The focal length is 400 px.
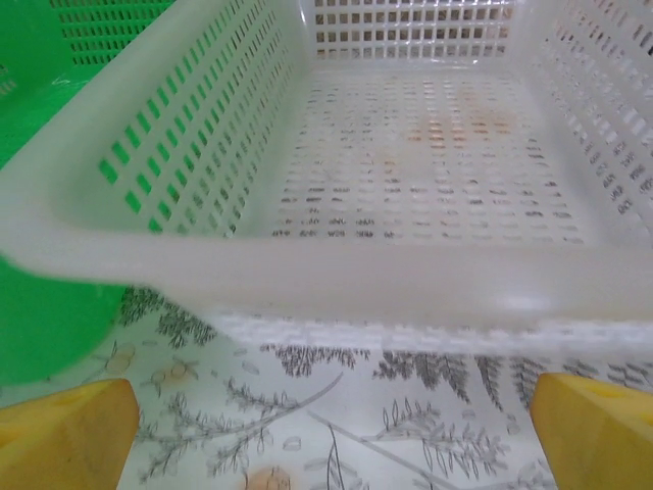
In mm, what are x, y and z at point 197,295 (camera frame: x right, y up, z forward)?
(-28, -11, 83)

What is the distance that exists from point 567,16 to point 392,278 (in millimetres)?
312

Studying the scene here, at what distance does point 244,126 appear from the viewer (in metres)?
0.240

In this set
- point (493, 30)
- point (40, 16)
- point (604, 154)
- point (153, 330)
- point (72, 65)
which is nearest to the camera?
point (153, 330)

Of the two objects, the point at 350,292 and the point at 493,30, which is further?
the point at 493,30

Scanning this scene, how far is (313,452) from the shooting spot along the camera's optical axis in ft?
0.505

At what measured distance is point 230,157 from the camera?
0.717 ft

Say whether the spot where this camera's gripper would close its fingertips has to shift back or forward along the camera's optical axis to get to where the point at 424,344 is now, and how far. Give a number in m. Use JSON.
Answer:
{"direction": "forward", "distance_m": 0.071}

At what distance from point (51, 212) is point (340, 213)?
6.12 inches

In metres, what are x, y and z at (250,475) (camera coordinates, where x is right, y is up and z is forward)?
(-0.030, -0.087, 0.150)

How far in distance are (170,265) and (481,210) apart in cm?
19.2

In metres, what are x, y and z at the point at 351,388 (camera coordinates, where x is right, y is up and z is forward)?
(0.009, -0.062, 0.171)

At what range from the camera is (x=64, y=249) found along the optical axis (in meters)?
0.090

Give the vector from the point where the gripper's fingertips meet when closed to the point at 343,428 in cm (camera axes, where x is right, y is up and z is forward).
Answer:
(0.4, -3.8, 6.6)

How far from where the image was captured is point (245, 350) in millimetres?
186

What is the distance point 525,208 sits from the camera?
230 millimetres

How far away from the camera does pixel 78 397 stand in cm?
8.1

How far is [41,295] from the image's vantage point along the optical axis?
0.145 metres

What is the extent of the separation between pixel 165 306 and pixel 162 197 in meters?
0.070

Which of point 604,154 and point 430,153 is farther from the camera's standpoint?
point 430,153

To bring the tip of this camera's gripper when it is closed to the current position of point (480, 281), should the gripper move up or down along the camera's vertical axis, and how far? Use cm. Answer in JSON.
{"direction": "up", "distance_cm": 2.9}

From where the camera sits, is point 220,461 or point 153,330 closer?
point 220,461

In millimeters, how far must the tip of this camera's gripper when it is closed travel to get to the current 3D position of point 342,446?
75

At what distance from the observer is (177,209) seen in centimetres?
16.8

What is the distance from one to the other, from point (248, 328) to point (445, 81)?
0.934ft

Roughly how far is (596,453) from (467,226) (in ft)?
0.527

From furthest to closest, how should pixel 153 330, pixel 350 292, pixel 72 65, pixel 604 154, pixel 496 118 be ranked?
pixel 72 65 > pixel 496 118 > pixel 604 154 > pixel 153 330 > pixel 350 292
